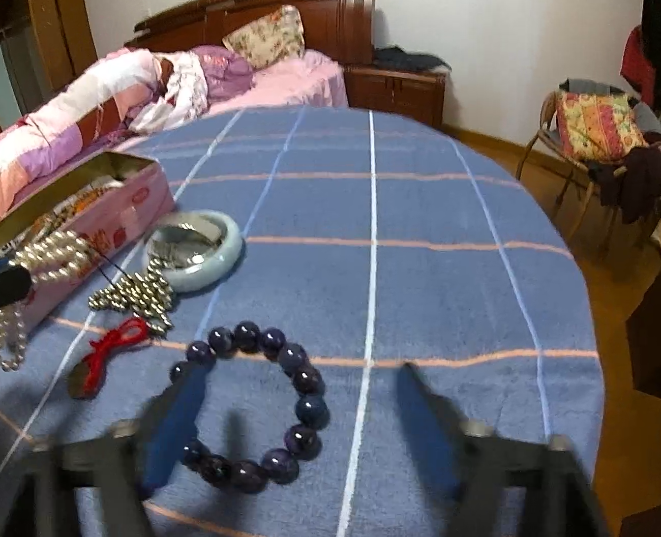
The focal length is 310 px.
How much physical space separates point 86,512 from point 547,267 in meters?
0.307

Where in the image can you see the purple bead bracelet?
(311, 412)

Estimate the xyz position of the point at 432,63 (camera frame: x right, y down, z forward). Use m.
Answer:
(0.592, -1.129, 1.386)

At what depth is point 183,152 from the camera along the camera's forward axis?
32.9 cm

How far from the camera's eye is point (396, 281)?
0.596ft

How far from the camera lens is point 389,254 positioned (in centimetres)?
19.9

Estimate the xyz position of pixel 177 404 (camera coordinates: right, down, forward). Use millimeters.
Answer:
(-46, 41, 80)

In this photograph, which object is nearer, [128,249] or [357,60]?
[128,249]

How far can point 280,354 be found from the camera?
0.144 meters

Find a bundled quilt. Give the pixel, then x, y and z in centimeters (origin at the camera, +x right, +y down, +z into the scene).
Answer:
(67, 121), at (-79.7, -48.3, 63.0)

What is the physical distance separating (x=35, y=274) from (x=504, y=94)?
2.198 m

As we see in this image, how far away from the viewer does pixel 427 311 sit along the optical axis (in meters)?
0.164

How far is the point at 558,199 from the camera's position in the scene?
1.314 metres

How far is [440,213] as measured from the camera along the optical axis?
8.94 inches

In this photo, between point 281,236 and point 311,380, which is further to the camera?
point 281,236

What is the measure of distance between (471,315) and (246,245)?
0.152 m

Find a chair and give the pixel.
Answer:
(548,112)

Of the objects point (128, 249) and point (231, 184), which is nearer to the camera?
point (128, 249)

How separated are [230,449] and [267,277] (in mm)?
105

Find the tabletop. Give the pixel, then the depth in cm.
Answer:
(433, 294), 17.3 cm

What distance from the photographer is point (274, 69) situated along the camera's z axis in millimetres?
1359
